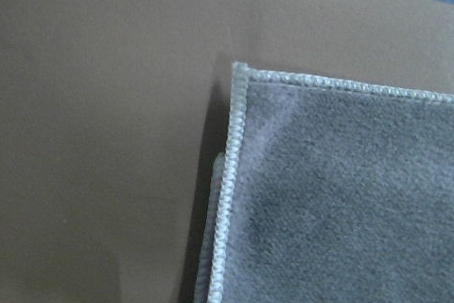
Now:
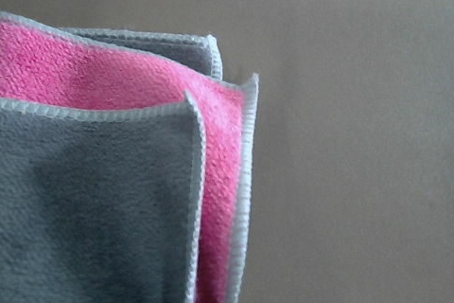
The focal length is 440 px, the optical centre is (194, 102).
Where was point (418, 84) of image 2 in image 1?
out of view
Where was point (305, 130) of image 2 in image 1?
out of view
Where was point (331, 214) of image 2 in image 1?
out of view
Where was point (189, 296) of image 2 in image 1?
out of view
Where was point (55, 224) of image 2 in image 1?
out of view
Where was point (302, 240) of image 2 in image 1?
out of view
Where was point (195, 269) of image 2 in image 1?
out of view
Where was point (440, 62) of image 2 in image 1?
out of view
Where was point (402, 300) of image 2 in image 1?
out of view
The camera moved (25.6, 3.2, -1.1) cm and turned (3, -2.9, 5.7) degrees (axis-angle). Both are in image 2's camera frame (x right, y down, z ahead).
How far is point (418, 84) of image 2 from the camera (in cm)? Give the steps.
Same point in image 1: out of view, so can't triangulate
Estimated depth ≈ 22.4 cm
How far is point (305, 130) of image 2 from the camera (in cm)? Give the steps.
Same point in image 1: out of view, so can't triangulate
Estimated depth ≈ 21.5 cm
